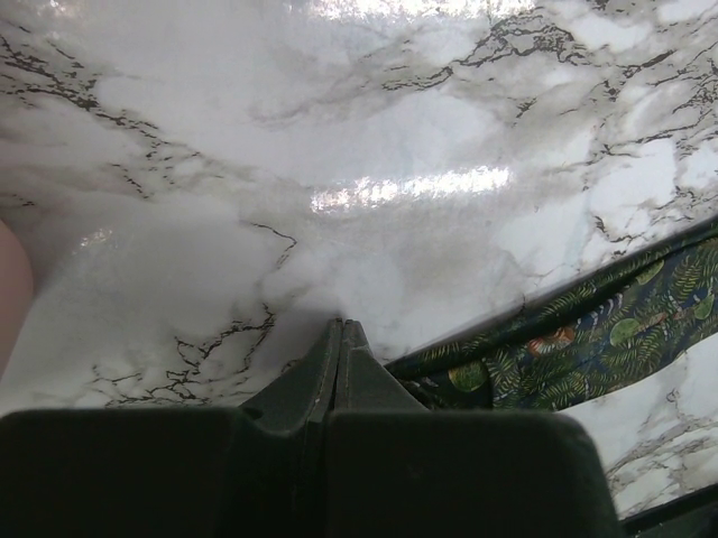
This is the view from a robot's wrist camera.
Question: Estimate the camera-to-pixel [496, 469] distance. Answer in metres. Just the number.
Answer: 0.031

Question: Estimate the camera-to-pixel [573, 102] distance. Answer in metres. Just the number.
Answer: 0.143

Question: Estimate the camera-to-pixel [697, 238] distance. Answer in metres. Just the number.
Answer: 0.188

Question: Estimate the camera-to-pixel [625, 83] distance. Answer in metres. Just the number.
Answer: 0.146

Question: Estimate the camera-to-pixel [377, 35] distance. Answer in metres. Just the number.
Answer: 0.114

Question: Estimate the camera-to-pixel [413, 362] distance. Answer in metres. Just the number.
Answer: 0.169

